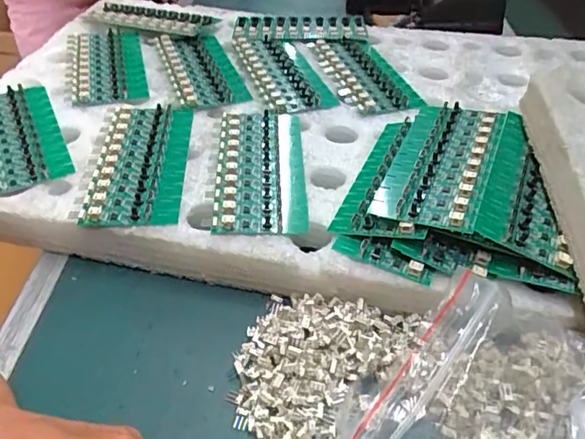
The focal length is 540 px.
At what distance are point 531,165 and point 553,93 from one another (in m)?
0.05

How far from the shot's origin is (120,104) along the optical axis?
1.441ft

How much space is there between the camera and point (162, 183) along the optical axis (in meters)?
0.37

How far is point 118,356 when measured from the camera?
312 mm

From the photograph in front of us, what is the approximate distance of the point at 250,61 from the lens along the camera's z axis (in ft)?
1.66

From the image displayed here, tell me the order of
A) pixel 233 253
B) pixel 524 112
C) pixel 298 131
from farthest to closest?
pixel 298 131 → pixel 524 112 → pixel 233 253

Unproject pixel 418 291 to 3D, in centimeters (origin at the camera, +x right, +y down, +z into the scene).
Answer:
(7.4, 4.2, 31.3)

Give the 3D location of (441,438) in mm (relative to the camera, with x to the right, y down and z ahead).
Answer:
(76, 111, 273)

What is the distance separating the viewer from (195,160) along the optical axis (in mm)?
394

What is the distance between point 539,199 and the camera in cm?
33.4

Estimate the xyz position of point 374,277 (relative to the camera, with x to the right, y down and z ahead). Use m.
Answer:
(0.048, 0.034, 0.317)

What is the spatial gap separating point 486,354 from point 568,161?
0.12m

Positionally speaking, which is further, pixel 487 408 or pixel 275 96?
pixel 275 96

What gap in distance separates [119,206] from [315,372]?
0.17 m

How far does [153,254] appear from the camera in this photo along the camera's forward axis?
0.34m

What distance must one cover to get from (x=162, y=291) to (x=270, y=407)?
11.3cm

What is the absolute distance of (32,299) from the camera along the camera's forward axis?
341 mm

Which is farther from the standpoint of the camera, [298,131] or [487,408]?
[298,131]

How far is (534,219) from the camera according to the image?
320 millimetres

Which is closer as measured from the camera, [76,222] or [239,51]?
[76,222]

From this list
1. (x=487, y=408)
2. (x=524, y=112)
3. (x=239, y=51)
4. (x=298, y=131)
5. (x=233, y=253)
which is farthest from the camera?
(x=239, y=51)

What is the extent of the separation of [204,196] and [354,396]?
0.534 feet

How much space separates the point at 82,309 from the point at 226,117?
0.599 ft
